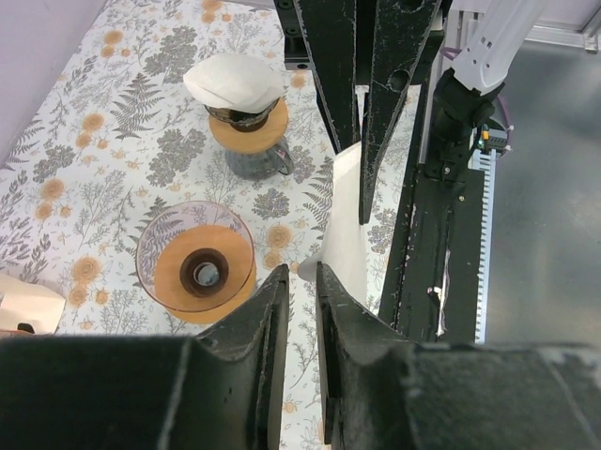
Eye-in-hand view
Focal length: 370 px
required jaw opening for the white paper at column 237, row 82 (centimeters): 7.0
the white paper at column 237, row 82 real-world length (centimeters): 13.0
camera range to the white paper at column 237, row 82 (centimeters): 49.6
